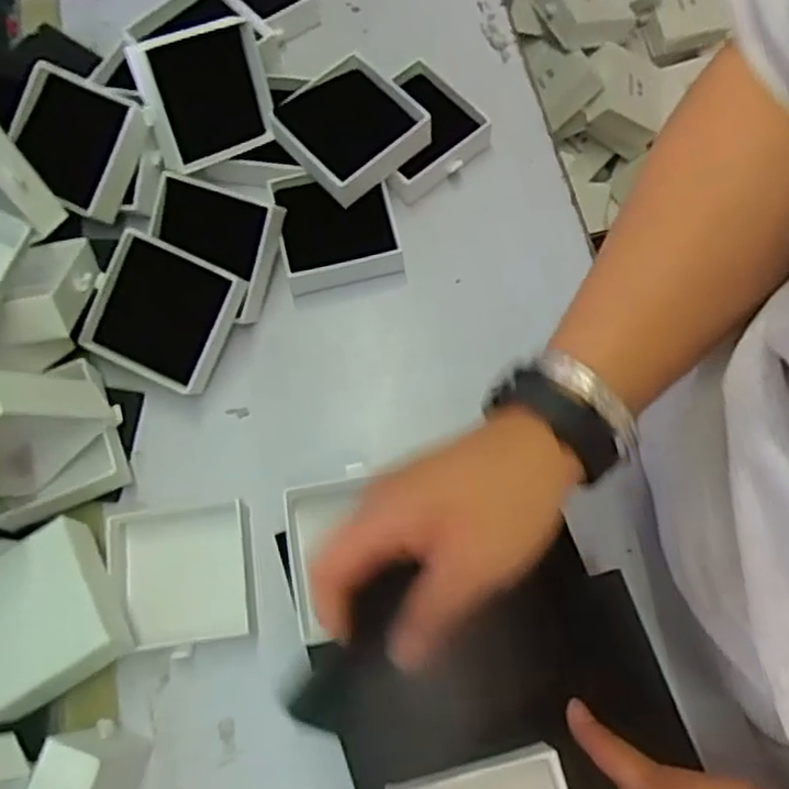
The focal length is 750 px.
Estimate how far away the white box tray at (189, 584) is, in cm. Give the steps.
Edges: (180, 508), (180, 646)
True size ≈ 9.0 cm
Size in the image = 646 - 508 = 138 px
Depth = focal length × true size / size in the image = 750 × 9.0 / 138 = 48.9 cm
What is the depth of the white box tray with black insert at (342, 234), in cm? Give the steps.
Edges: (280, 241), (392, 215)
True size ≈ 8.8 cm
Size in the image = √((392 - 280)² + (241 - 215)²) = 115 px
Depth = focal length × true size / size in the image = 750 × 8.8 / 115 = 57.4 cm
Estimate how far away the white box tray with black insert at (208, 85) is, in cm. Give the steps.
Edges: (183, 29), (227, 159)
True size ≈ 10.0 cm
Size in the image = √((227 - 183)² + (159 - 29)²) = 137 px
Depth = focal length × true size / size in the image = 750 × 10.0 / 137 = 54.7 cm
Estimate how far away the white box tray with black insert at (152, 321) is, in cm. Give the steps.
Edges: (100, 280), (227, 339)
True size ≈ 9.7 cm
Size in the image = √((227 - 100)² + (339 - 280)²) = 140 px
Depth = focal length × true size / size in the image = 750 × 9.7 / 140 = 52.0 cm
